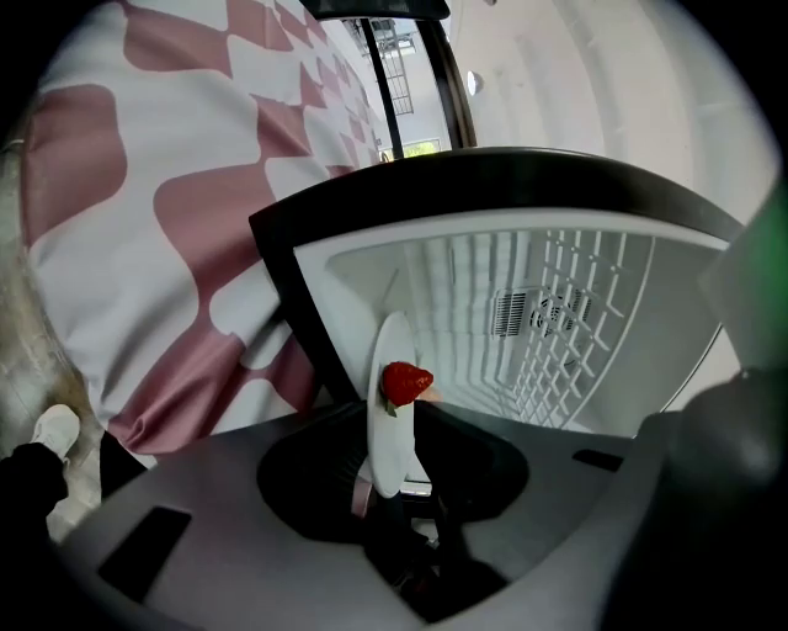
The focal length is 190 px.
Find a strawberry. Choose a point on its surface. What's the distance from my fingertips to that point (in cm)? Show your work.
Where the fingertips would meet: at (407, 400), depth ≈ 11.0 cm
Strawberry: at (406, 382), depth ≈ 11.9 cm
Forward = object depth - fingertip depth = 11.9 - 11.0 = 0.9 cm
Right of the fingertips ≈ 0.0 cm
Down from the fingertips ≈ -0.8 cm
Distance = √(forward² + right² + down²) = √(0.9² + 0.0² + (-0.8)²) = 1.2 cm
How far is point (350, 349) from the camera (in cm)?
11.7
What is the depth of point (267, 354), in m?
0.102
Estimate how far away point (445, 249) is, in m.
0.254
